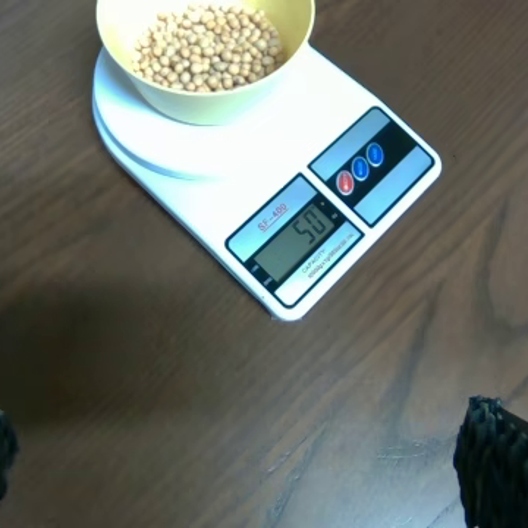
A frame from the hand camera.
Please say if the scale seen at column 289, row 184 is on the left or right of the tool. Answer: right
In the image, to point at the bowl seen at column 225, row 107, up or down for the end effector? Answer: up
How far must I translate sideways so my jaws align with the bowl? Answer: 0.8 cm to the left
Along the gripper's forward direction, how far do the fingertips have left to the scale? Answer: 21.2 cm
